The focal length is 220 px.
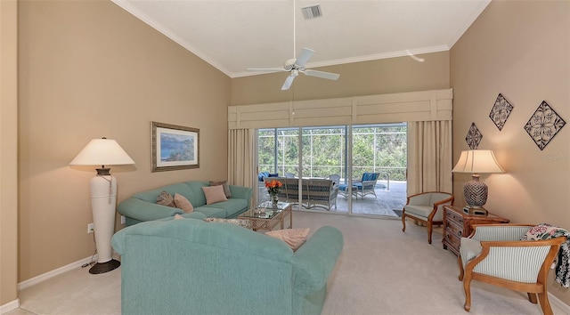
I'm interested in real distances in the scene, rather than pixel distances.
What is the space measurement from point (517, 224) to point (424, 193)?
1.88 m

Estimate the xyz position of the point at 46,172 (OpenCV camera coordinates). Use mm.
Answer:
(-2671, 165, 2439)

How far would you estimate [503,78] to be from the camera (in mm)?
2789

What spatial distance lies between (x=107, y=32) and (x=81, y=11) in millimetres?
308

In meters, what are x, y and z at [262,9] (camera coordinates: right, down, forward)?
(-0.34, -2.21, 3.24)

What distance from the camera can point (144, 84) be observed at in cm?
354

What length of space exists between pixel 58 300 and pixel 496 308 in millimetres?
4132

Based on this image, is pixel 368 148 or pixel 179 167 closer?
pixel 179 167

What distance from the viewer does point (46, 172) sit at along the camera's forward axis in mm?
2439

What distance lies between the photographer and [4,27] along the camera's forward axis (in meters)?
1.92

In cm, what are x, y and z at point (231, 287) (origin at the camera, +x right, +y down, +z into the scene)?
(-35, 85, 142)

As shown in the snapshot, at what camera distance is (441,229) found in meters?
4.14

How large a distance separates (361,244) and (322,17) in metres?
3.64

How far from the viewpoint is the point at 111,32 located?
304 cm

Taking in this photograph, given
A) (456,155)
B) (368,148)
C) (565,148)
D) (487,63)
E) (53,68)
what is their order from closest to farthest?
(565,148) < (53,68) < (487,63) < (456,155) < (368,148)

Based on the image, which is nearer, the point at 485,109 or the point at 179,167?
the point at 485,109

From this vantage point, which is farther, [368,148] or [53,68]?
[368,148]

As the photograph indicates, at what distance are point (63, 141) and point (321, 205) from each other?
4690mm

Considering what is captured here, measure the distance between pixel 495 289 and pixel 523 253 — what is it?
0.77 meters

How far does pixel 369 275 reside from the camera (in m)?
2.56

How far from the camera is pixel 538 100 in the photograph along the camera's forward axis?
2279 millimetres

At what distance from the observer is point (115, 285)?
235cm

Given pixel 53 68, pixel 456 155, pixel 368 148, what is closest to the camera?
pixel 53 68
